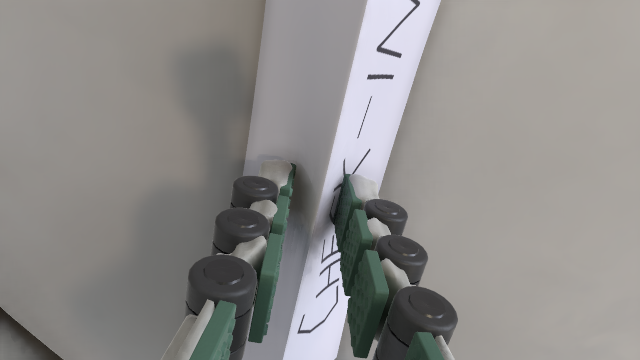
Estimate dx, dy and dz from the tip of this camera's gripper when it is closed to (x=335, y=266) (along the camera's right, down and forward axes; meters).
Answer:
(0.009, 0.027, 0.041)

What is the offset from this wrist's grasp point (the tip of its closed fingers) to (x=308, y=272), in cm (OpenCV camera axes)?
(-0.3, 2.3, 0.9)

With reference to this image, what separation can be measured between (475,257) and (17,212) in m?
0.221

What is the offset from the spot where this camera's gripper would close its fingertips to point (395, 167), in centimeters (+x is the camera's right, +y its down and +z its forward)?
(3.6, -1.8, 3.9)

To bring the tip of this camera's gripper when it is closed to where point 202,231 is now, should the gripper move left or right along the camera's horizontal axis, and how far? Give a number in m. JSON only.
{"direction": "left", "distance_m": 0.055}

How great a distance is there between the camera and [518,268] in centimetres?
21.2

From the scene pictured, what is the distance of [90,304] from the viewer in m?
0.216

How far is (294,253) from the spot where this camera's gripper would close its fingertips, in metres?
0.021

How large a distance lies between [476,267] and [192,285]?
166mm

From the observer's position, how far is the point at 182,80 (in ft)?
0.562

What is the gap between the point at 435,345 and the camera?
8.5 cm

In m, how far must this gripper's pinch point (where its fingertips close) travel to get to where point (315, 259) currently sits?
0.022

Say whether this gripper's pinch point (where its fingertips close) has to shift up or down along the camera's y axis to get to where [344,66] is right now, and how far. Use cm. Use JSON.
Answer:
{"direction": "up", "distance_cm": 4.8}

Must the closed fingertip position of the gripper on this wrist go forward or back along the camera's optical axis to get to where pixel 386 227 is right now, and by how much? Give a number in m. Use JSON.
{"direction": "back", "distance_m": 0.019}

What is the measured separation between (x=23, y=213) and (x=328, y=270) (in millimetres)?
145

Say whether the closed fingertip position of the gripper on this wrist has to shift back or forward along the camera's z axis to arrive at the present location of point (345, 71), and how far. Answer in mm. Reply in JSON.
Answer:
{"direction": "back", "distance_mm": 22}

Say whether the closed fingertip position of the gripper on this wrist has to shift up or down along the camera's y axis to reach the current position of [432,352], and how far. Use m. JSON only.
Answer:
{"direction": "down", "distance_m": 0.022}

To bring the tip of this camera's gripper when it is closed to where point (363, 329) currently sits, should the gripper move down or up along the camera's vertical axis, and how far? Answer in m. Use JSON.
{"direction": "down", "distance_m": 0.024}

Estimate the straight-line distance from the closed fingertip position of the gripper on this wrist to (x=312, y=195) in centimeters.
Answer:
0.8

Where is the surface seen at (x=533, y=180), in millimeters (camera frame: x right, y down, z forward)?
(99, 0, 193)
